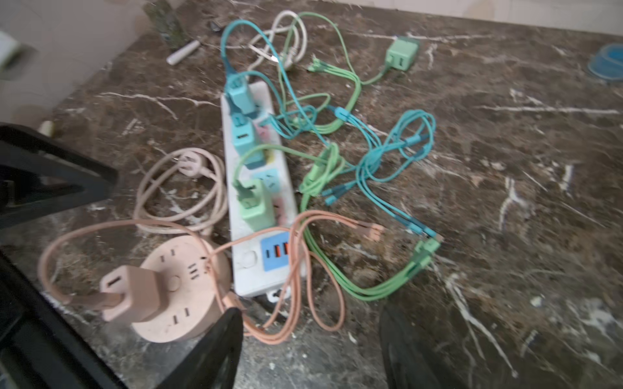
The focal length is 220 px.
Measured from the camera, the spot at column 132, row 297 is 190 millimeters away.
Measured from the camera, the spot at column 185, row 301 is 223 millimeters away.
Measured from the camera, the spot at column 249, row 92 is 295 millimeters away.
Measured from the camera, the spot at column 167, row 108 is 410 millimeters away.
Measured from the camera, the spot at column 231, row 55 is 462 millimeters away.
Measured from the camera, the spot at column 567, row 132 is 285 millimeters away.
